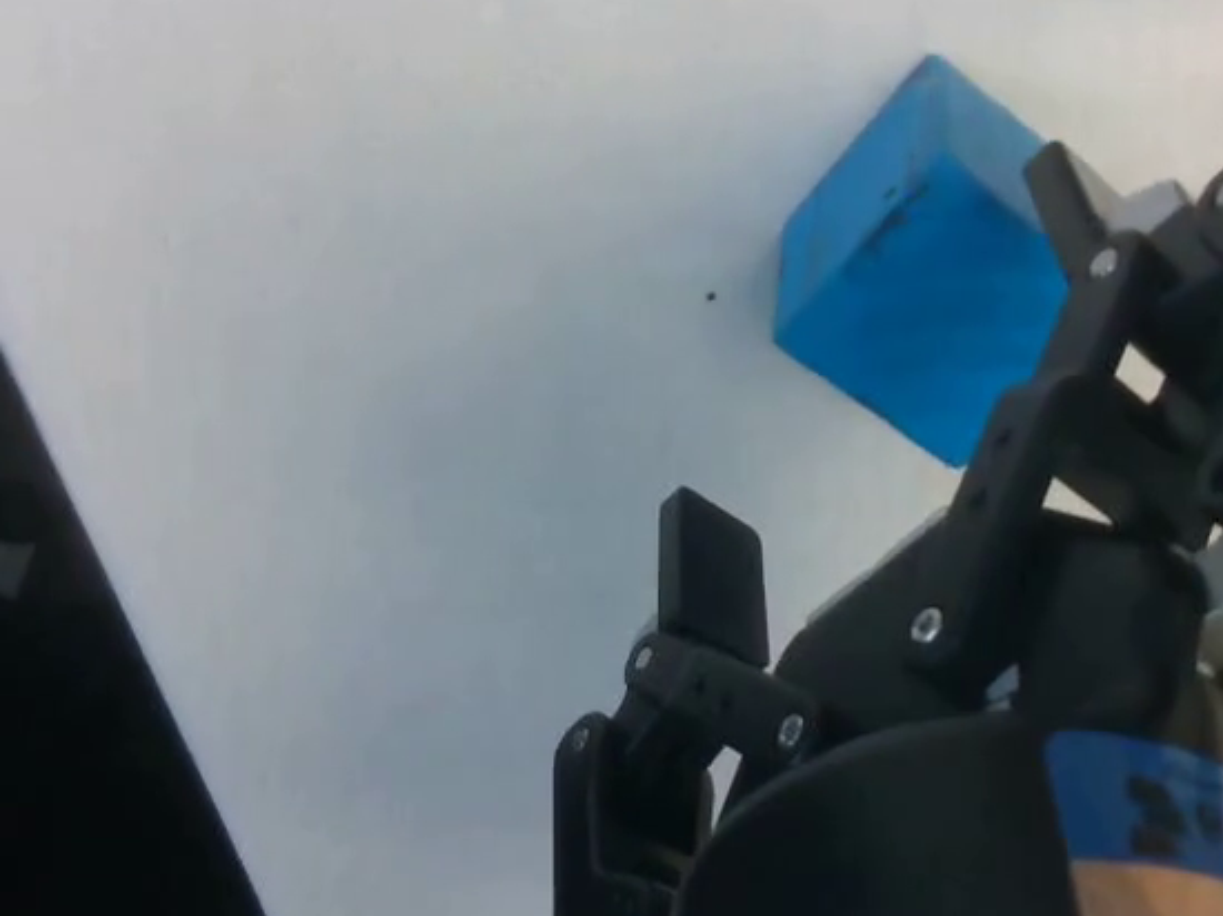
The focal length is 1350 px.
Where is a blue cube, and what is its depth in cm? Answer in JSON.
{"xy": [921, 294], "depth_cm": 25.3}
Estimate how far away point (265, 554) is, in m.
0.38
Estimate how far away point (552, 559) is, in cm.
36.9
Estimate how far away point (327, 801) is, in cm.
44.4
